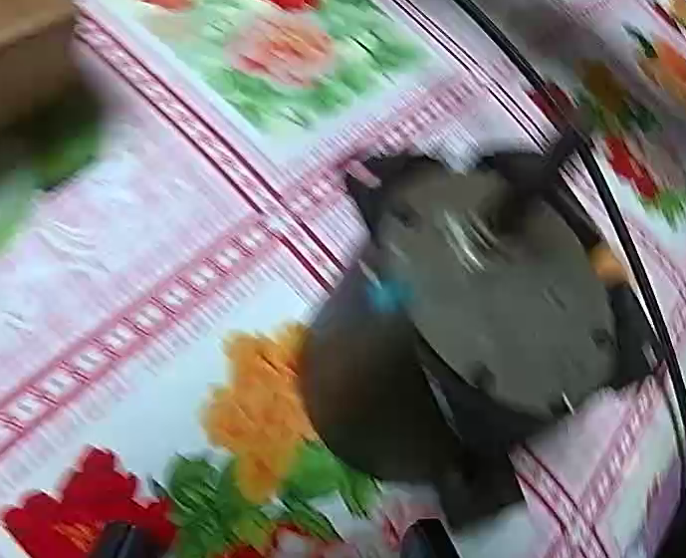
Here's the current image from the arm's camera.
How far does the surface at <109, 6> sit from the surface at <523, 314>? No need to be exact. around 164 mm
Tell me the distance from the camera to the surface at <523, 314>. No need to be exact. around 114 mm
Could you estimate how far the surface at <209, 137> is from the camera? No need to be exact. around 174 mm
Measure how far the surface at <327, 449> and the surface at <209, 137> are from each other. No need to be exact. around 95 mm
